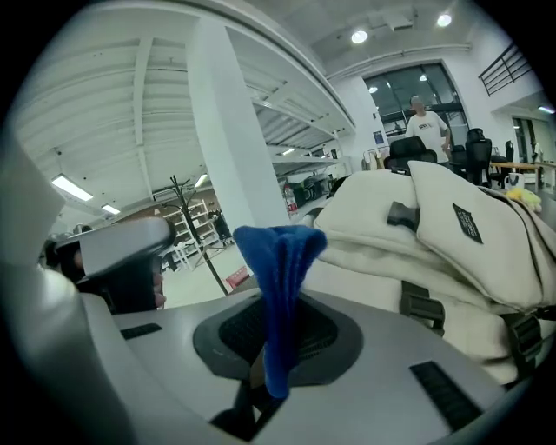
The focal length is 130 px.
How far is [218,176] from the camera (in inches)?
21.29

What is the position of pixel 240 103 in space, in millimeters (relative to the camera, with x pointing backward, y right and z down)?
(-463, -191, -550)

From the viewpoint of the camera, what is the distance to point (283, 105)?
6.960 feet

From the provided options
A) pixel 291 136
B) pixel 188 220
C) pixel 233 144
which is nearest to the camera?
pixel 233 144

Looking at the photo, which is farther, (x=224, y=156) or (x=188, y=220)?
(x=188, y=220)

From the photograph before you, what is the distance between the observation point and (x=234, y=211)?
1.857 feet

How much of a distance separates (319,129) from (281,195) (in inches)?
53.32

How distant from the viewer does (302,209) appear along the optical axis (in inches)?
44.38

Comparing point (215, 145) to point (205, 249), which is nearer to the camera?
point (215, 145)

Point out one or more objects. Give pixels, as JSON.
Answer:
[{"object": "blue cloth", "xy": [281, 287]}]

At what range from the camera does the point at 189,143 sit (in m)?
2.191

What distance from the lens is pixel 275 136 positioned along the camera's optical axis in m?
1.324

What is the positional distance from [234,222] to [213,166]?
0.283 meters

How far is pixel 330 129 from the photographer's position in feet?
12.974

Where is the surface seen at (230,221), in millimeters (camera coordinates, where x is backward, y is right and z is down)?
(-626, -254, -10)

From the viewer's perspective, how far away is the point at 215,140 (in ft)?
1.502

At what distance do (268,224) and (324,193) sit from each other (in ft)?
4.207

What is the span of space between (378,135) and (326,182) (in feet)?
14.154
